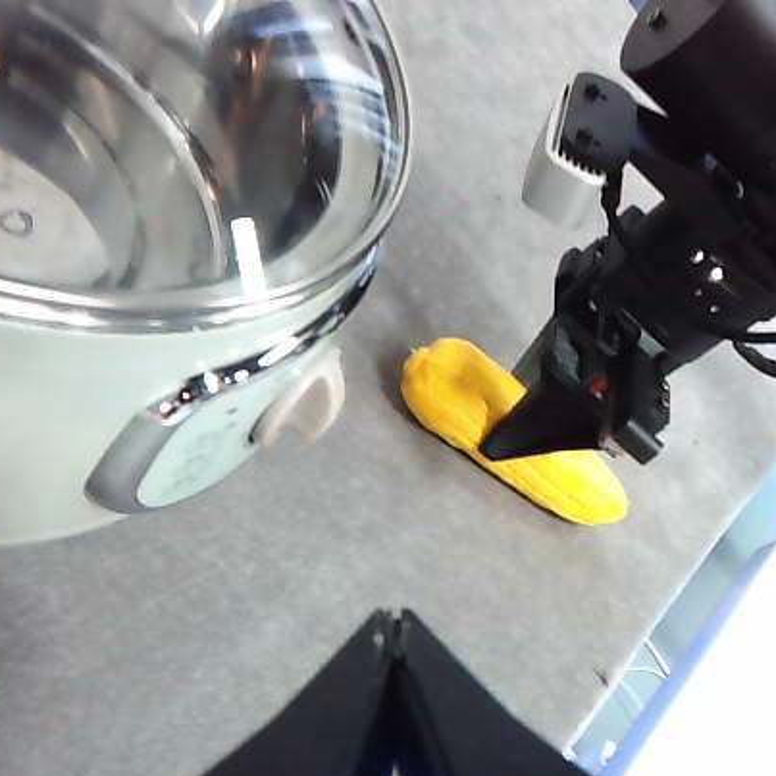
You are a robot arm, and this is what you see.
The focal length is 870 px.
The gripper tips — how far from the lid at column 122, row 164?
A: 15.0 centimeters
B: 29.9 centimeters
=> B
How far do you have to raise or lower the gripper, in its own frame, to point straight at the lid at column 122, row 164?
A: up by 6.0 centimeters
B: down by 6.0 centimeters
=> A
